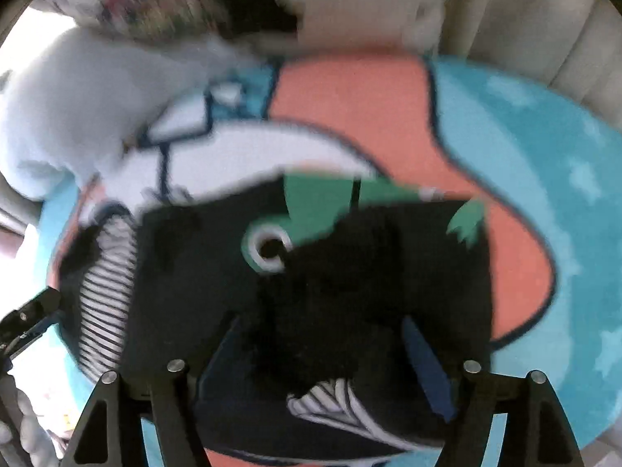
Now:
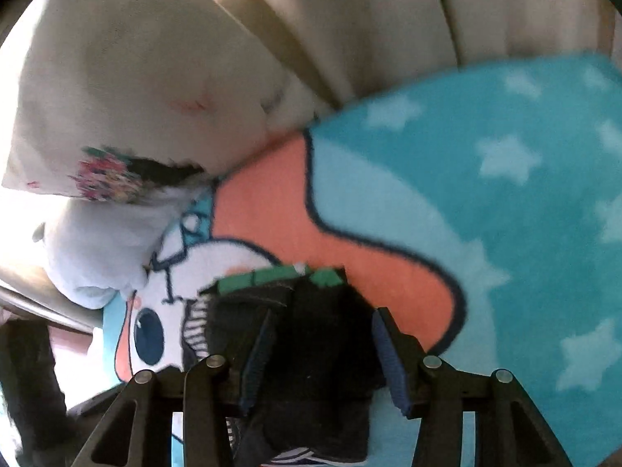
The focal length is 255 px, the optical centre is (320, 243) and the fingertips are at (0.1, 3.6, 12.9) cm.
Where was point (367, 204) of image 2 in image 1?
[494, 160]
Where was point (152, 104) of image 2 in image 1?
out of view
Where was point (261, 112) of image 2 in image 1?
[415, 11]
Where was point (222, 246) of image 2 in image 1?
[292, 132]
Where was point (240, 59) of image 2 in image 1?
out of view
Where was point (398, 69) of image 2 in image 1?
[514, 60]
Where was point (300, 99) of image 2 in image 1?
[435, 25]
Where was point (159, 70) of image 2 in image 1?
out of view
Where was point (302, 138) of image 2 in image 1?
[422, 64]
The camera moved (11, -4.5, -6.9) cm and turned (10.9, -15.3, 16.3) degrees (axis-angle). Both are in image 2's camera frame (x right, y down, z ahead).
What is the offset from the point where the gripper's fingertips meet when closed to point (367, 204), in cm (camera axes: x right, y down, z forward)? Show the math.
Same point in image 1: (494, 160)
Lens distortion: too large to triangulate
Depth by eye: about 19.3 cm
Right of the camera = (x - centre x) * depth / focal length = (367 - 320) * 19.3 / 255 = 3.6 cm
Down from the camera = (y - centre y) * depth / focal length = (204 - 243) * 19.3 / 255 = -3.0 cm
From the fingertips = (right, down, depth) - fingertips = (3.6, -3.0, 19.3) - (0.1, 3.6, 12.9) = (3.5, -6.6, 6.4) cm
If I closed now, would that point be between the fingertips? no
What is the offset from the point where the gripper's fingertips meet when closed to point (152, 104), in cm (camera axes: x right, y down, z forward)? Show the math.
Same point in image 1: out of view, so can't triangulate
Depth by eye: about 13.6 cm
Right of the camera: about -12.4 cm
Down from the camera: about -10.2 cm
From the fingertips = (right, down, depth) - fingertips = (-12.4, -10.2, 13.6) - (0.1, 3.6, 12.9) = (-12.5, -13.8, 0.7) cm
If I closed now, would that point be between the fingertips? no
